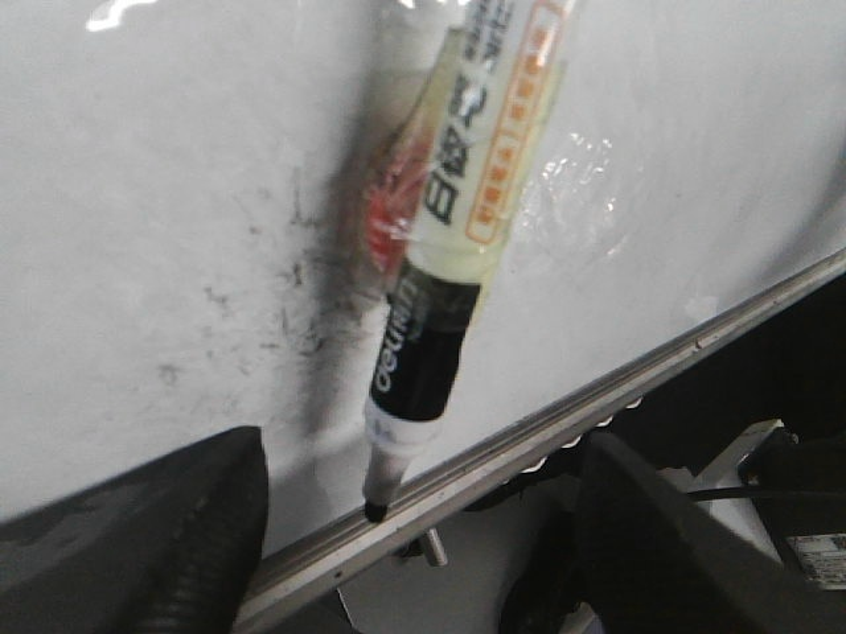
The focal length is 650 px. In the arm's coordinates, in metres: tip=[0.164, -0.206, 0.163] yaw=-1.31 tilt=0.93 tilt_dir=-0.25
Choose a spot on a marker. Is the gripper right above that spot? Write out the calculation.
Marker: at (509, 66)
Going straight down, the gripper lands at: (383, 482)
Offset right in the image ~ -0.018 m (measured in the arm's xy plane; from this camera angle, the point appears right of the landing spot)
Offset up in the image ~ 0.049 m
Image right, in the arm's axes = (cos(yaw), sin(yaw)) = (cos(-1.31), sin(-1.31)) = (0.258, -0.966)
Image up, in the arm's axes = (-sin(yaw), cos(yaw)) = (0.966, 0.258)
Move = offset right * image right + offset up * image up = -0.018 * (0.258, -0.966) + 0.049 * (0.966, 0.258) = (0.043, 0.030) m
Target = tip + move = (0.164, -0.206) + (0.043, 0.030) = (0.207, -0.176) m
Distance to move = sqrt(0.043**2 + 0.030**2) = 0.052 m
Lined up (within 0.02 m)? 0.052 >= 0.02, so no
